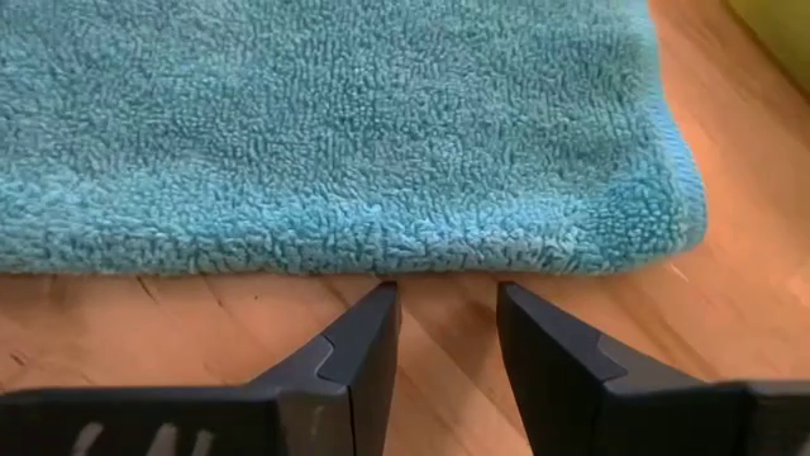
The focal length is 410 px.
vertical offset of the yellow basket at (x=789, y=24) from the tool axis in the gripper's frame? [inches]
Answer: You'd move 2.8 in up.
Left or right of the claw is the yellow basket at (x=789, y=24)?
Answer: Right, I think.
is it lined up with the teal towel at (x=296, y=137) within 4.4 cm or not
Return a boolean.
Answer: False
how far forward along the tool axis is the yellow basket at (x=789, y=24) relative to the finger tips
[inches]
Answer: The yellow basket at (x=789, y=24) is 2.0 in ahead.
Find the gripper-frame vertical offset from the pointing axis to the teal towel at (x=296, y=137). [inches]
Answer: It's 1.6 in up.
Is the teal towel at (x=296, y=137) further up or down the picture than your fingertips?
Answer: In the picture, the teal towel at (x=296, y=137) appears further up.
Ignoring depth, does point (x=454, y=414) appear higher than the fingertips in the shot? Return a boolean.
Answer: False.
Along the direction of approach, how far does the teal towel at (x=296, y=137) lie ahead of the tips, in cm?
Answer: Roughly 2.2 cm ahead of the tips.
